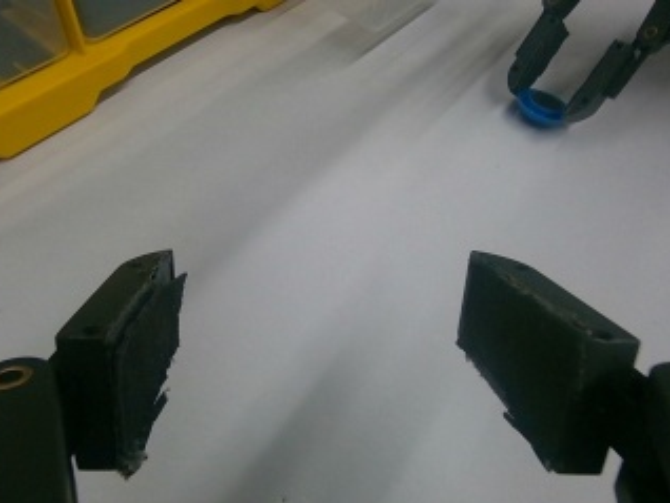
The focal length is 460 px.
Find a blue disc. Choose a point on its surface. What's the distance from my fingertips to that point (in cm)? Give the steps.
Where the fingertips would meet: pixel (321, 278), depth ≈ 11.2 cm
Blue disc: pixel (542, 108), depth ≈ 24.9 cm
Forward = object depth - fingertip depth = 24.9 - 11.2 = 13.7 cm
Right of the fingertips ≈ 13.5 cm
Down from the fingertips ≈ -8.5 cm
Total distance = √(forward² + right² + down²) = √(13.7² + 13.5² + (-8.5)²) = 21.0 cm
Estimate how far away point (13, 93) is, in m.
0.213
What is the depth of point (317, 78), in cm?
27.2
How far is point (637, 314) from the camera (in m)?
0.190
